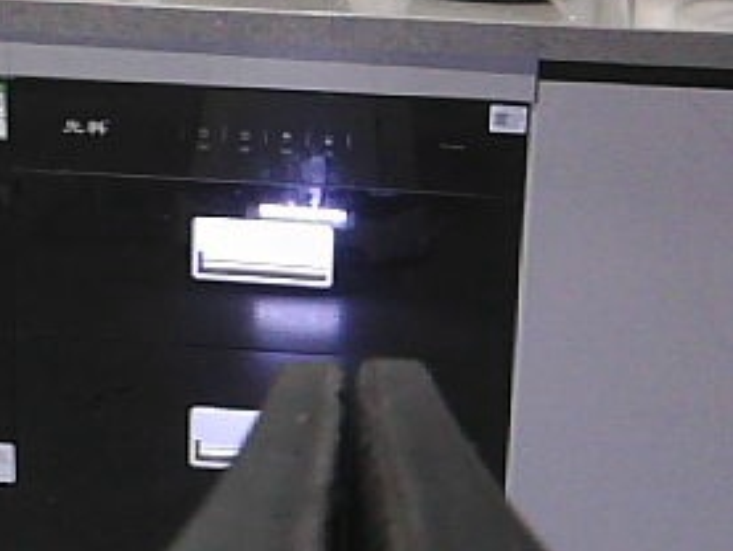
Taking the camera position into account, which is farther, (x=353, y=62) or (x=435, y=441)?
(x=353, y=62)

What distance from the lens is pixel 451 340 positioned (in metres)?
1.545

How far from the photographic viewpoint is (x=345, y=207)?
4.904ft

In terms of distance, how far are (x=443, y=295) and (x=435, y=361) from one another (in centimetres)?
8.3

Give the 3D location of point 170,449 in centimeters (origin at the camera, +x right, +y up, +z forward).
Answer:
(-23.5, -20.7, 161.5)

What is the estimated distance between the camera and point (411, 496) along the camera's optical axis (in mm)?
98

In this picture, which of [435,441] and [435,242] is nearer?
[435,441]

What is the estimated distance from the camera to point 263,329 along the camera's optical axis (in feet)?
5.115

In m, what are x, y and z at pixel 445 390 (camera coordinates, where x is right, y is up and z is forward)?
(0.093, -0.134, 1.568)

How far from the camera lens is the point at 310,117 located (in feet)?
4.785

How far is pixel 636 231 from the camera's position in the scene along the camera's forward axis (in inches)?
58.16

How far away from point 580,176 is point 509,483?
0.389 m

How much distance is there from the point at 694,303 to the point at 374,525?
144.9 cm

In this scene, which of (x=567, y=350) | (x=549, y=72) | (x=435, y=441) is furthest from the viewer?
(x=567, y=350)

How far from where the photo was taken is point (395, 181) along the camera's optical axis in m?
1.479

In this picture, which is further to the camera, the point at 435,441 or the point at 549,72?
the point at 549,72

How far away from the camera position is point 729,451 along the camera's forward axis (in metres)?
1.568

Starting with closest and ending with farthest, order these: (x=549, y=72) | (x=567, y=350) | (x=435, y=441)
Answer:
(x=435, y=441) → (x=549, y=72) → (x=567, y=350)

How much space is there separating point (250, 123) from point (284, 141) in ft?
0.144

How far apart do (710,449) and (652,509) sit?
0.103m

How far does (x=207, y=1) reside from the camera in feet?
4.910

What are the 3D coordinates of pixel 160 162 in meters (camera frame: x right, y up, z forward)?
(-0.234, 0.127, 1.486)

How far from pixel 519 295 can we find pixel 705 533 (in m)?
0.369
